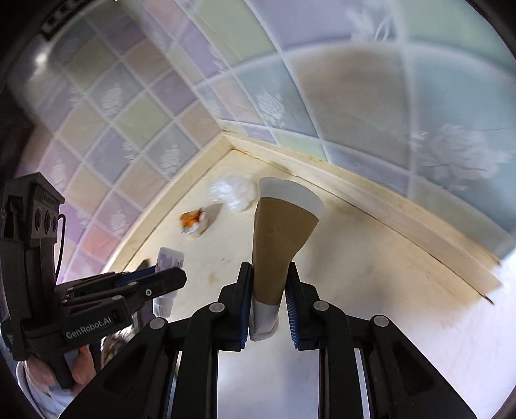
> From this photo, how wide is the plastic bag?
[A] 4.4 cm [B] 6.5 cm
[A] 4.4 cm
> what is distance of the plastic bag to the camera
[A] 26.6 cm [B] 57.1 cm [C] 122.5 cm
[A] 26.6 cm
> How long is the plastic bag in actual size?
[A] 10.9 cm [B] 6.2 cm
[B] 6.2 cm
